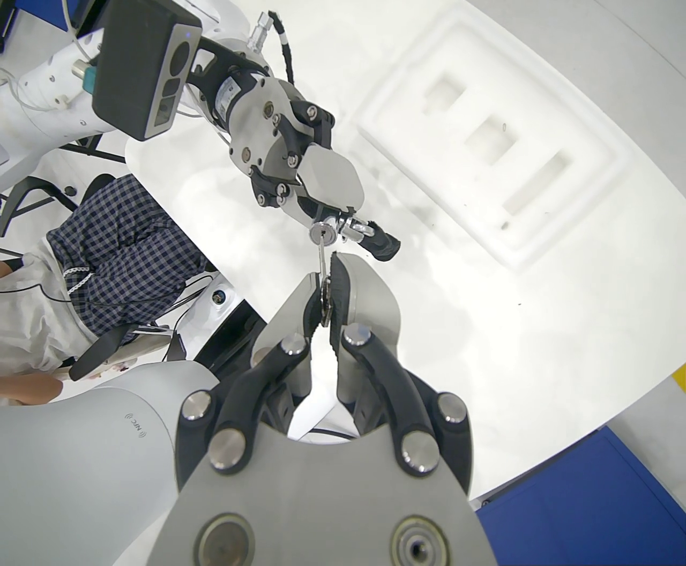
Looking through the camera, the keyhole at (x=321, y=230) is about 17.1 centimeters away.
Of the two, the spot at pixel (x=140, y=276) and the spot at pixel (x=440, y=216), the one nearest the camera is the spot at pixel (x=440, y=216).
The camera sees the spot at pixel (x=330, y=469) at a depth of 5.6 centimeters.
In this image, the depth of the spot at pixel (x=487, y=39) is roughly 31.5 centimeters.
